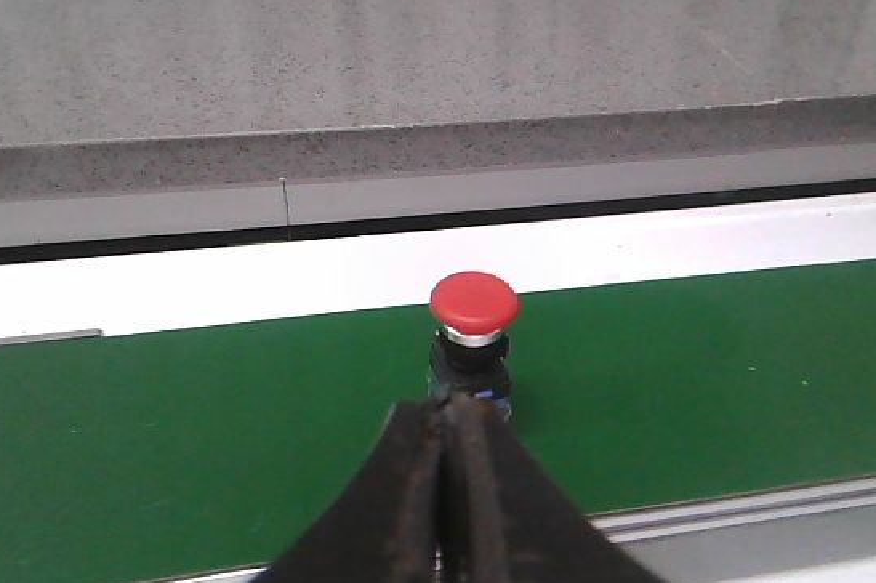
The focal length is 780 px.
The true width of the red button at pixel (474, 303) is 1.4 inches.
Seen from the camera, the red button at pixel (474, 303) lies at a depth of 12.7 inches.
